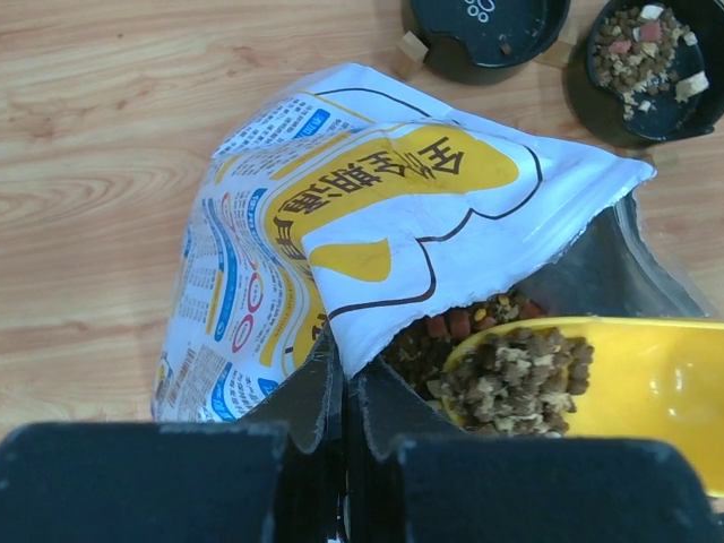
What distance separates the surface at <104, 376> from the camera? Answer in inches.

around 16.0 inches

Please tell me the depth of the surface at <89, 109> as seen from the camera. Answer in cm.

around 40.5 centimetres

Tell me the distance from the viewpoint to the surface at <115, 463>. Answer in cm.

around 3.2 centimetres

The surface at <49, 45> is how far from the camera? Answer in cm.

around 40.3 centimetres

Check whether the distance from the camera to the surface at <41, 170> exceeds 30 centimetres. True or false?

true

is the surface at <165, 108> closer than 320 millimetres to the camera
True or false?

false

